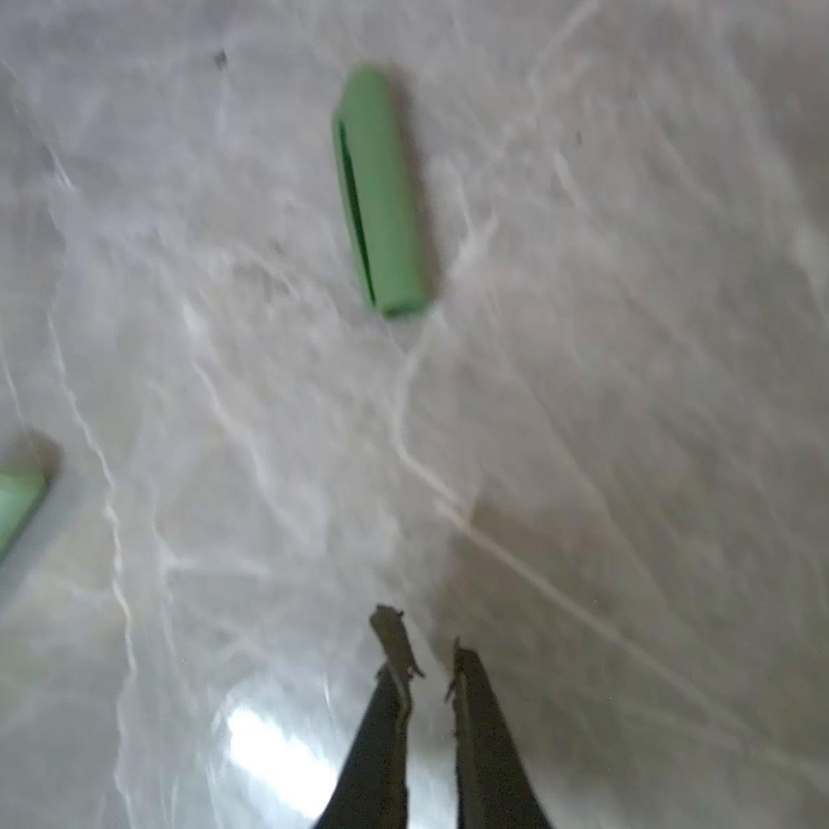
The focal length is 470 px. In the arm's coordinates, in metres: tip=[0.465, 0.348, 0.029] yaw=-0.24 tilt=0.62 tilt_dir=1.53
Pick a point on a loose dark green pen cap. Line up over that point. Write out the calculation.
Loose dark green pen cap: at (380, 191)
Spot straight below the gripper: (431, 652)
Offset right in the picture ≈ -0.011 m
Offset up in the picture ≈ 0.102 m
Picture right, in the arm's axes = (cos(yaw), sin(yaw)) = (cos(-0.24), sin(-0.24)) = (0.971, -0.238)
Picture up, in the arm's axes = (-sin(yaw), cos(yaw)) = (0.238, 0.971)
Move = offset right · picture right + offset up · picture up = -0.011 · (0.971, -0.238) + 0.102 · (0.238, 0.971) = (0.014, 0.102) m
Goal = tip + move = (0.465, 0.348) + (0.014, 0.102) = (0.479, 0.450) m
Distance to move = √(0.014² + 0.102²) = 0.103 m
Lined up to begin with (within 0.02 m)? 0.103 ≥ 0.02, so no
